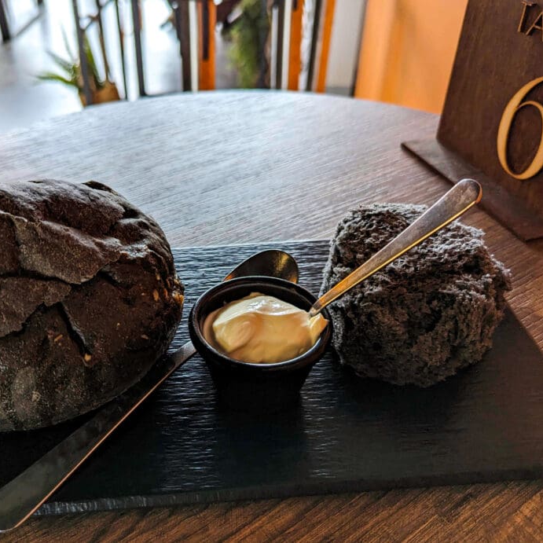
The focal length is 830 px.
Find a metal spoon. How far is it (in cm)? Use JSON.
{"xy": [104, 421], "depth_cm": 36.4}
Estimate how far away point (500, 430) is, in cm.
37.7
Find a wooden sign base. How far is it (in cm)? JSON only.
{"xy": [497, 196], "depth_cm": 55.4}
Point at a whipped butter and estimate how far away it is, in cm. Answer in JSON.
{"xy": [261, 329], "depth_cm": 37.1}
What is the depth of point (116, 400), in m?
0.373
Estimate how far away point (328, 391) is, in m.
0.395
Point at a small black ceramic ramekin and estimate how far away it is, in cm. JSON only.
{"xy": [249, 375], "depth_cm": 35.5}
